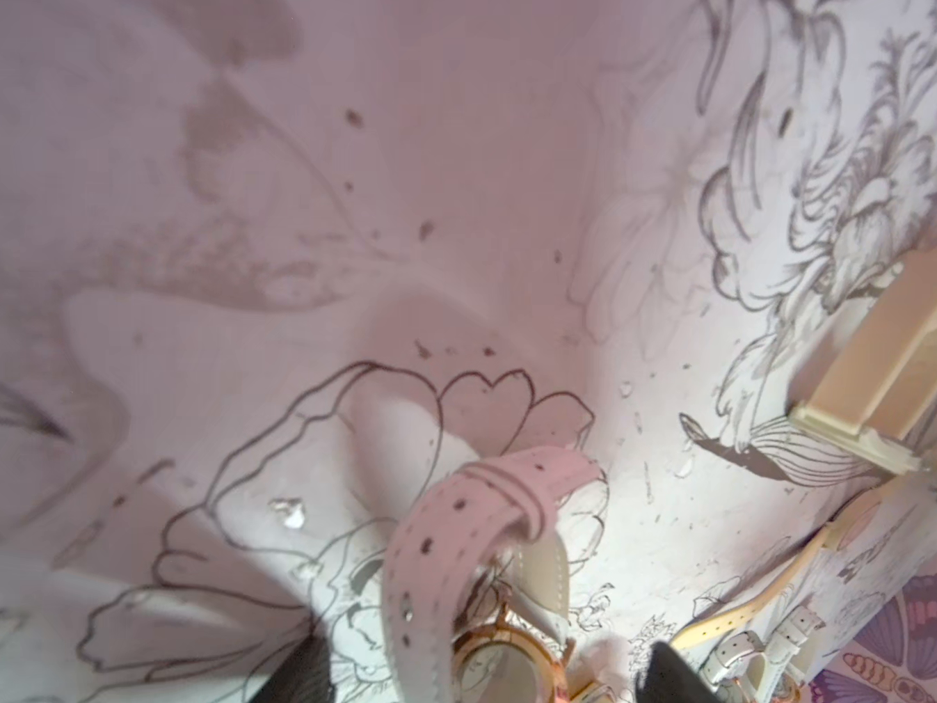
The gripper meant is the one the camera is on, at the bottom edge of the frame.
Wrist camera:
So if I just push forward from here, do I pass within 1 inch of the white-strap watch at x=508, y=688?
Yep
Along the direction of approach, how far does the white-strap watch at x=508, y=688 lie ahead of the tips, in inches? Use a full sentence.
The along-axis distance from the fingertips to the white-strap watch at x=508, y=688 works out to 0.2 inches.
